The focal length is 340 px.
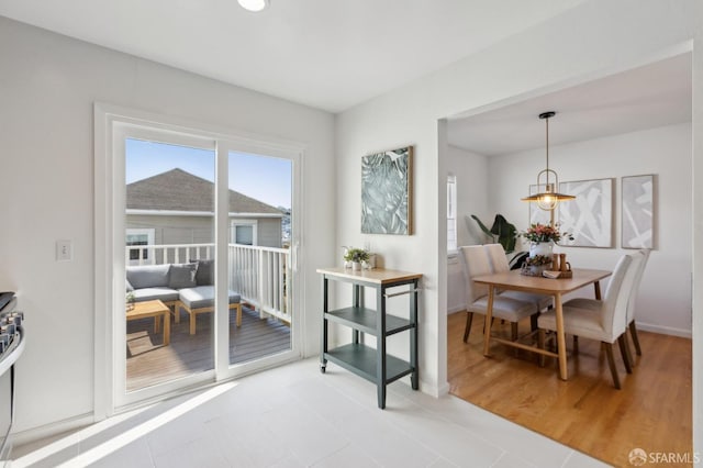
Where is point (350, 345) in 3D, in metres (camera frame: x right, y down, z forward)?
(0.00, 1.00, 3.02)

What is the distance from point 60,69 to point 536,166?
525cm

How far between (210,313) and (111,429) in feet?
2.96

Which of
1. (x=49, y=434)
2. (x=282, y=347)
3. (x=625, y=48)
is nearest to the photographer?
(x=625, y=48)

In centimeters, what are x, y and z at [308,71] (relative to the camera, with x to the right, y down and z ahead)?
(-32, -120, 249)

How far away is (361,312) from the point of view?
2.87m

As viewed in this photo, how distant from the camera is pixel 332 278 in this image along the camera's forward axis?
2842 mm

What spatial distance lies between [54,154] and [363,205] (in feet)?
7.10

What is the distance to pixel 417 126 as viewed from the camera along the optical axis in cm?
260

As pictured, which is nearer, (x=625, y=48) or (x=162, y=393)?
(x=625, y=48)

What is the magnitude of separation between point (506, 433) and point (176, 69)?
10.8ft

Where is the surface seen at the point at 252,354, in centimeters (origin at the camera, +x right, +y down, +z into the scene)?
(-86, 104, 289)

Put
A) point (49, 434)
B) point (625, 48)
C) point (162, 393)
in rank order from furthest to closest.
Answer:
1. point (162, 393)
2. point (49, 434)
3. point (625, 48)

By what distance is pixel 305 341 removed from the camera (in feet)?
10.5

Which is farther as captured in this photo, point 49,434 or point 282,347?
point 282,347

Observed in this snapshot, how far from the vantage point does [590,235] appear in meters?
4.37

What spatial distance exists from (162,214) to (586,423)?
10.4 ft

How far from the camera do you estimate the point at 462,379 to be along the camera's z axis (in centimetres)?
276

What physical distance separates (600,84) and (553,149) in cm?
217

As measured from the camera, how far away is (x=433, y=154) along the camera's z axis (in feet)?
8.18

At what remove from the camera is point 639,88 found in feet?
9.14

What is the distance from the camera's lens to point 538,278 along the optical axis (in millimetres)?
3363

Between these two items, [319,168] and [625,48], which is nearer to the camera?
[625,48]
